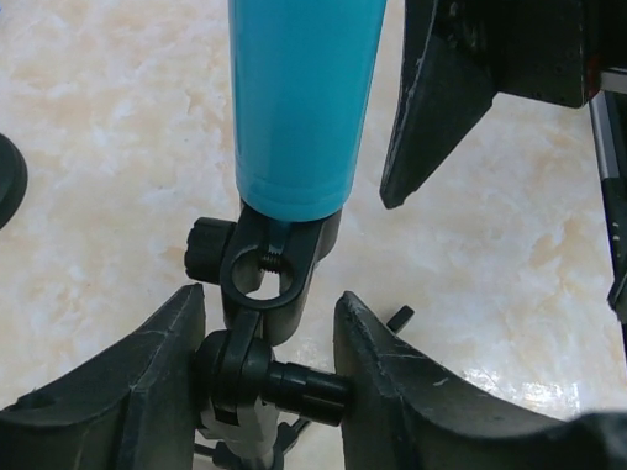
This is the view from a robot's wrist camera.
Which is nearer to the camera, would you say: the point at (410, 28) or the point at (452, 252)?
the point at (410, 28)

In terms of distance to the camera, which is greater: the point at (146, 348) or the point at (296, 257)?
the point at (296, 257)

Please compute the straight-line distance between the point at (58, 196) and the point at (410, 28).
27.0 centimetres

How far is it from the point at (452, 252) over to the point at (296, 257)?
23.6 centimetres

Let me know the depth of the point at (196, 204).
36.4 centimetres

How much is the distance from the point at (196, 204) to the point at (94, 82)?
15.2 centimetres

Can you tell how far the point at (58, 196) is from the camera?
36.1 centimetres

